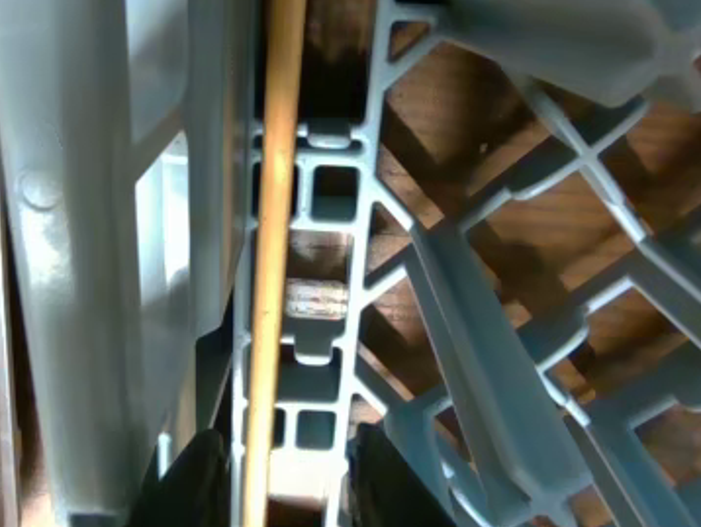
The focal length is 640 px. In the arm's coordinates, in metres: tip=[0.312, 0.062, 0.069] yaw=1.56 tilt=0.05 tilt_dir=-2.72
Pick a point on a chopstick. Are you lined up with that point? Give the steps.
Chopstick: pixel (279, 192)
Going straight down, the gripper lands at: (283, 297)
Offset right in the picture ≈ -0.001 m
Offset up in the picture ≈ 0.027 m
Picture right, in the arm's axes = (cos(yaw), sin(yaw)) = (cos(1.56), sin(1.56)) = (0.011, 1.000)
Picture up, in the arm's axes = (-sin(yaw), cos(yaw)) = (-1.000, 0.011)
Move = offset right × picture right + offset up × picture up = -0.001 × (0.011, 1.000) + 0.027 × (-1.000, 0.011) = (-0.027, -0.001) m
Goal = tip + move = (0.312, 0.062) + (-0.027, -0.001) = (0.285, 0.061) m
Length of the move = √((-0.027)² + (-0.001)²) = 0.027 m
Lined up (within 0.02 m)? 0.027 ≥ 0.02, so no
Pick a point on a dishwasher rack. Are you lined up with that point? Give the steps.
Dishwasher rack: pixel (77, 192)
Going straight down, the gripper lands at: (283, 297)
Offset right in the picture ≈ -0.018 m
Offset up in the picture ≈ 0.051 m
Picture right, in the arm's axes = (cos(yaw), sin(yaw)) = (cos(1.56), sin(1.56)) = (0.011, 1.000)
Picture up, in the arm's axes = (-sin(yaw), cos(yaw)) = (-1.000, 0.011)
Move = offset right × picture right + offset up × picture up = -0.018 × (0.011, 1.000) + 0.051 × (-1.000, 0.011) = (-0.051, -0.017) m
Goal = tip + move = (0.312, 0.062) + (-0.051, -0.017) = (0.261, 0.045) m
Length of the move = √((-0.051)² + (-0.017)²) = 0.054 m
Lined up (within 0.02 m)? 0.054 ≥ 0.02, so no
